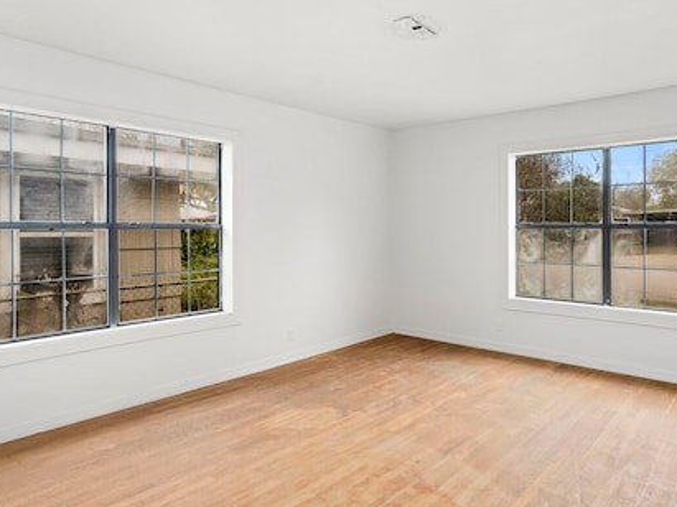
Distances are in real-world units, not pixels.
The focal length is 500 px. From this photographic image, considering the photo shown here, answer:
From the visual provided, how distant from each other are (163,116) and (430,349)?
3535mm

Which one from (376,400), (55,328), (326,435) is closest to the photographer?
(326,435)

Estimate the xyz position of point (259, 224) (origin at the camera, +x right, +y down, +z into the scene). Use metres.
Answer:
(-0.74, -0.28, 4.88)

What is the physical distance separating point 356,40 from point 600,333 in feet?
11.4

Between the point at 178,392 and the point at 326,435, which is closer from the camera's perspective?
the point at 326,435

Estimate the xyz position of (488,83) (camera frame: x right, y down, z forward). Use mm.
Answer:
(1282, -1451, 4102)

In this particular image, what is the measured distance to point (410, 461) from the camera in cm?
294

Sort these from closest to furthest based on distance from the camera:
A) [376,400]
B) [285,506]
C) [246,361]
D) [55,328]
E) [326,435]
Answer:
[285,506]
[326,435]
[376,400]
[246,361]
[55,328]

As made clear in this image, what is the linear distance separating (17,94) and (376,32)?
2.37 meters

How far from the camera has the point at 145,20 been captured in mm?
3056

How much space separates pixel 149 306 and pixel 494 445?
365 cm

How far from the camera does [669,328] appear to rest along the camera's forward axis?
162 inches

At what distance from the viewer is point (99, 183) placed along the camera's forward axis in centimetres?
434

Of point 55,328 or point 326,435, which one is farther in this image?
point 55,328

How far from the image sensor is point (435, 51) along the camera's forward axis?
11.2ft

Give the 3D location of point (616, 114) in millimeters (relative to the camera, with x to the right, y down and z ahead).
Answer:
(2596, -1297, 4385)

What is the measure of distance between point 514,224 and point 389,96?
1.96 meters

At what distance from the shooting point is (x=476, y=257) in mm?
5491

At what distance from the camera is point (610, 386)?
4105 millimetres

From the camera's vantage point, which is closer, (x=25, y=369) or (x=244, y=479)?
(x=244, y=479)

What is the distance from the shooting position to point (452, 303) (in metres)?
5.75

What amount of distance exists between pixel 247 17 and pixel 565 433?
3319 millimetres

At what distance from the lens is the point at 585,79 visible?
3912mm
